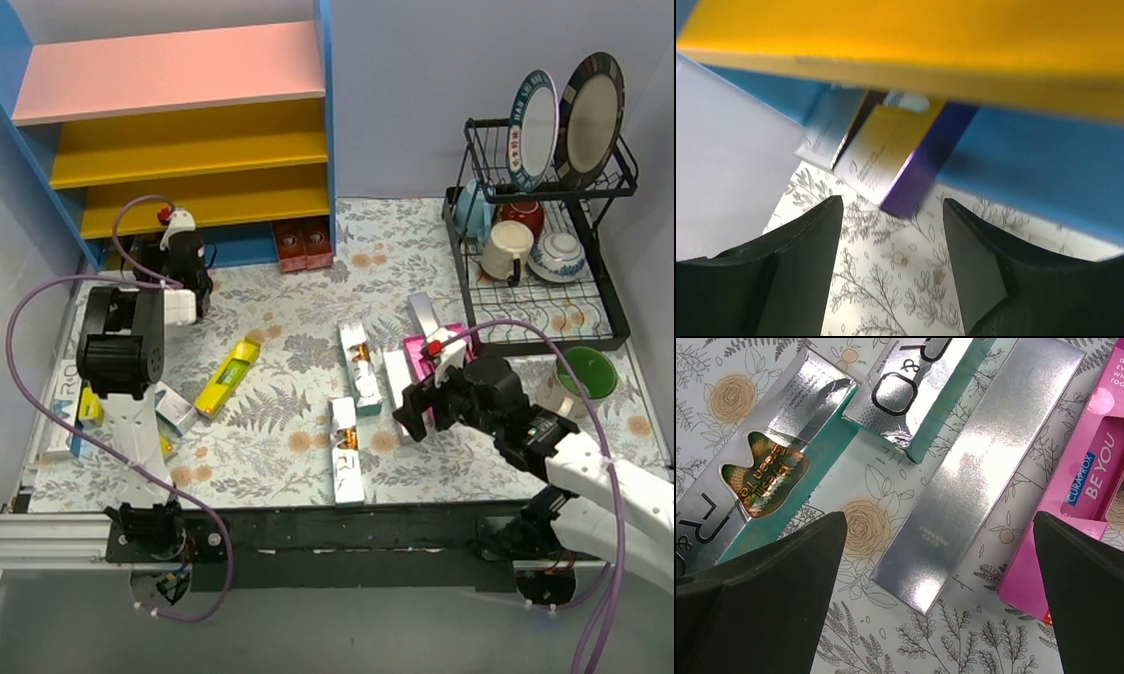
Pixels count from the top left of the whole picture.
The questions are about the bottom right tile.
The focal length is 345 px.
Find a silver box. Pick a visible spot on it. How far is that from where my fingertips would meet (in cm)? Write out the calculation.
Where the fingertips would meet: at (938, 519), depth ≈ 14.9 cm
Silver box: at (980, 459), depth ≈ 18.5 cm
Ahead = object depth - fingertip depth = 18.5 - 14.9 = 3.6 cm
Right of the fingertips ≈ 2.3 cm
Down from the fingertips ≈ -2.8 cm
Distance = √(ahead² + right² + down²) = √(3.6² + 2.3² + (-2.8)²) = 5.1 cm
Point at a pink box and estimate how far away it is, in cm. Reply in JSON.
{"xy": [1107, 450], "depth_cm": 19.7}
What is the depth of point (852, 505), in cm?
23.7
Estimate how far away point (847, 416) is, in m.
0.203
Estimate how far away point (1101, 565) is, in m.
0.087
